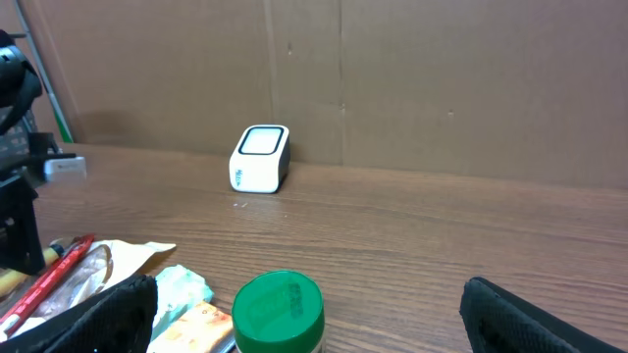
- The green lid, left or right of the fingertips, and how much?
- Left by 0.9 in.
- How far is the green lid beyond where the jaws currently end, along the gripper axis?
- About 3.5 in.
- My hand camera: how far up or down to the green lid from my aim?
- Down by 4.3 in.
